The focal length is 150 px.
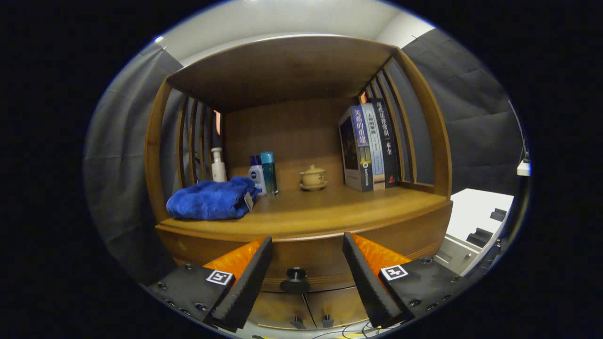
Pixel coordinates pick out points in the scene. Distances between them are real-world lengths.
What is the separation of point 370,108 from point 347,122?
0.281 feet

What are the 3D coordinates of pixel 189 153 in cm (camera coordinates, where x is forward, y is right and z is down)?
(33.8, -32.6, -7.2)

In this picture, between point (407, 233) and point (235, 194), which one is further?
point (235, 194)

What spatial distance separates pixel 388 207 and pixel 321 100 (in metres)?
0.511

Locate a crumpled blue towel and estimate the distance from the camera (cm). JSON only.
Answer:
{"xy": [209, 200], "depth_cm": 22.9}

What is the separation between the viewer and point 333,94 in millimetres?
497

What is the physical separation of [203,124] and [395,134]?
57.0cm

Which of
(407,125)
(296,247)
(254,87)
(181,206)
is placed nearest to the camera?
(296,247)

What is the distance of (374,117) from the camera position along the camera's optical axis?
1.139ft

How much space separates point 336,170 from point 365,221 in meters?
0.372

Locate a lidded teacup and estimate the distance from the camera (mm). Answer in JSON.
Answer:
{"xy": [313, 177], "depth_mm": 462}

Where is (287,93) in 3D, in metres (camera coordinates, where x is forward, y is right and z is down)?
(0.458, -0.062, -0.324)

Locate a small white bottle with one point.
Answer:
[256, 178]

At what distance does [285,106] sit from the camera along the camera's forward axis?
0.537m

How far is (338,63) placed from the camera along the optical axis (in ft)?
0.952

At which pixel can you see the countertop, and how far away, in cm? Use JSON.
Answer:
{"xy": [325, 207], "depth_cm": 27.8}

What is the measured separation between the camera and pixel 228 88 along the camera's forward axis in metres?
0.345

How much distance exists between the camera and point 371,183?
356mm

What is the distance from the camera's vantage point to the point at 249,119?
0.539 meters

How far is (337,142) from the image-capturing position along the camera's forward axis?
0.543m
